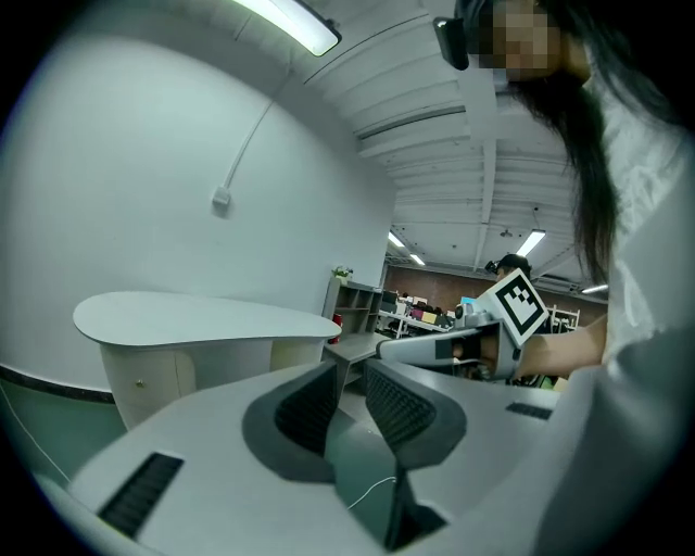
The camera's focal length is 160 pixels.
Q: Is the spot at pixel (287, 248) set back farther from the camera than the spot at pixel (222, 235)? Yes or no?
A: Yes.
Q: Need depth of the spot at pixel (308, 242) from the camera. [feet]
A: Roughly 4.2 feet.
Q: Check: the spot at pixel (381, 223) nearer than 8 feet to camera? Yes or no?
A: Yes.
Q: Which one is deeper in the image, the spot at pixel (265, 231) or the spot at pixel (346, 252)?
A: The spot at pixel (346, 252).
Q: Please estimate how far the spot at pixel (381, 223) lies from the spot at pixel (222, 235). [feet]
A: Roughly 5.5 feet.
